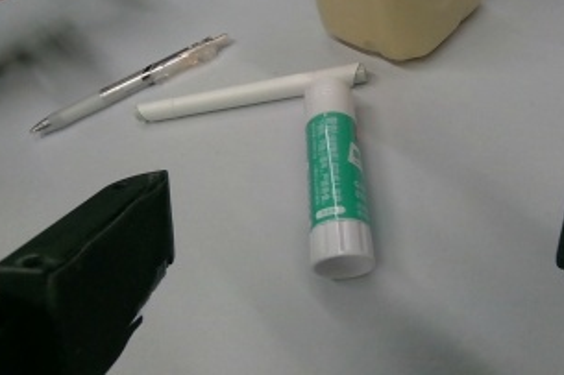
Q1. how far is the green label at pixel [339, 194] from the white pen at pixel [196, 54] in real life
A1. Approx. 17.5 cm

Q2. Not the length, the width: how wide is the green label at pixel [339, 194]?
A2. Approx. 2.2 cm

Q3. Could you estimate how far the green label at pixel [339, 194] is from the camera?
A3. Approx. 16.0 cm

